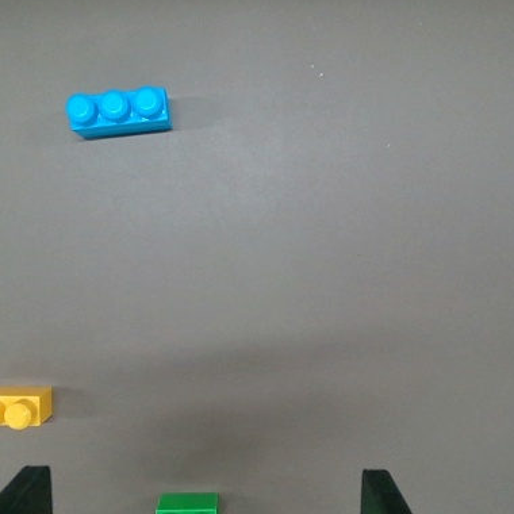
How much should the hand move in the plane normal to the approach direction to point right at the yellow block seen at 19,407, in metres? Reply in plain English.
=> The alignment correction needed for the yellow block seen at 19,407 in the gripper frame is 0.208 m to the left and 0.091 m down.
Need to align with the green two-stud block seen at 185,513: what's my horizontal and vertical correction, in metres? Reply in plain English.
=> Before approaching the green two-stud block seen at 185,513, the arm must first move 0.048 m to the left and 0.207 m down.
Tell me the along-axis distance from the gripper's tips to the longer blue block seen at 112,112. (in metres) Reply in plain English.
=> The fingertips would draw level with the longer blue block seen at 112,112 after a forward move of 0.344 m.
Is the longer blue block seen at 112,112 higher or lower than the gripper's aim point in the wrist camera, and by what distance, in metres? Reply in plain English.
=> Aligning the fingers with the longer blue block seen at 112,112, as seen in the wrist camera, takes a vertical move of 0.191 m up.
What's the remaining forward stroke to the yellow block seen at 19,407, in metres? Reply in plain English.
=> The fingertips would draw level with the yellow block seen at 19,407 after a forward move of 0.338 m.
